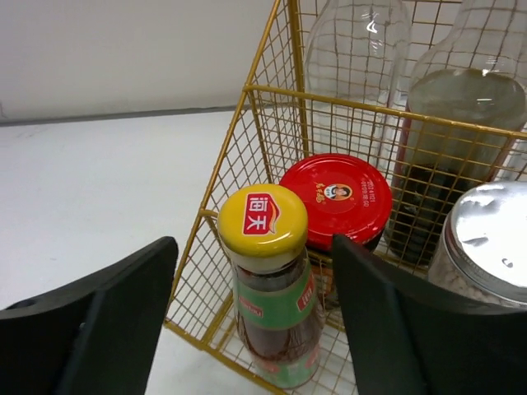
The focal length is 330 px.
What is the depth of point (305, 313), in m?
0.157
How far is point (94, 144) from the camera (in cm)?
53.6
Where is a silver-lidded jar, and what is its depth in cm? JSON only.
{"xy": [480, 257], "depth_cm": 13.8}
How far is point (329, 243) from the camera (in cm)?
17.6
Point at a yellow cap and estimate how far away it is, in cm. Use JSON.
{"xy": [262, 220], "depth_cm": 12.0}
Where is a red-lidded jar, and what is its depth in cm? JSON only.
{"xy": [344, 193], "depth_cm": 18.9}
